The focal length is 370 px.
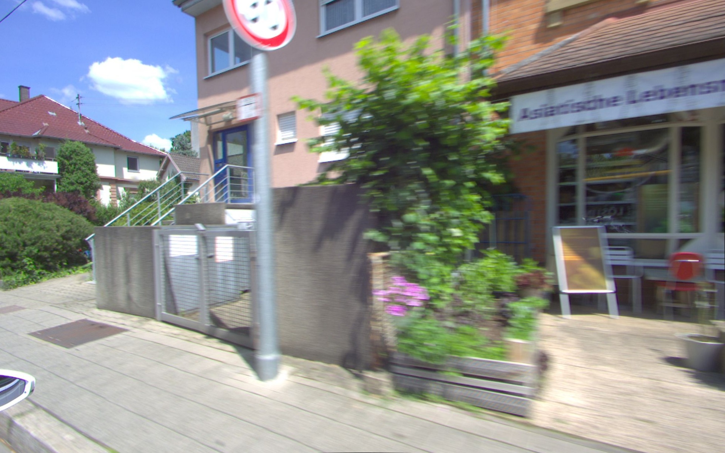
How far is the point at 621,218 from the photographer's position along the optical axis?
240 inches

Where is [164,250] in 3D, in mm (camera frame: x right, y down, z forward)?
(-2705, 225, 5058)

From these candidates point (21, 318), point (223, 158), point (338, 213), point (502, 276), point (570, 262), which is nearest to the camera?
point (338, 213)

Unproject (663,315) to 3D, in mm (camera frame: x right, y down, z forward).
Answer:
(3971, 1041, 4898)

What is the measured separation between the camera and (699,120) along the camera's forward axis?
5151mm

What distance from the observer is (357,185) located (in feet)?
10.8

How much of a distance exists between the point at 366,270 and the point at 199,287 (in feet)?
7.70

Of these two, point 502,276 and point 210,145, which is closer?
point 502,276

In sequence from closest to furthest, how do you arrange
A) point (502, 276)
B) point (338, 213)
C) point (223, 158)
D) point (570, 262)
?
point (338, 213) < point (502, 276) < point (570, 262) < point (223, 158)

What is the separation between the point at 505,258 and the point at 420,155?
2.55m

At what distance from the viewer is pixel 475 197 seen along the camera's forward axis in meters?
5.59

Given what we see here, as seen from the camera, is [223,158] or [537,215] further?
[223,158]

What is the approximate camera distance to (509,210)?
228 inches

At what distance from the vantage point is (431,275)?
3.86 metres

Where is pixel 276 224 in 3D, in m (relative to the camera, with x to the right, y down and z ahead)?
(-0.85, -0.09, 3.66)

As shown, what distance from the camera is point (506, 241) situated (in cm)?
583

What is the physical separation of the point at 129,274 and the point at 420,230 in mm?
4466

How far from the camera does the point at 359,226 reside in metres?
3.27

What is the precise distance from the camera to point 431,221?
3.88m

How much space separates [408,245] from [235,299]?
3.86m

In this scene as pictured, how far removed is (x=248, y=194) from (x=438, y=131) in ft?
25.2

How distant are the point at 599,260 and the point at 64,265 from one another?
1182 cm

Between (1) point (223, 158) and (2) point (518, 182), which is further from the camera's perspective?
(1) point (223, 158)
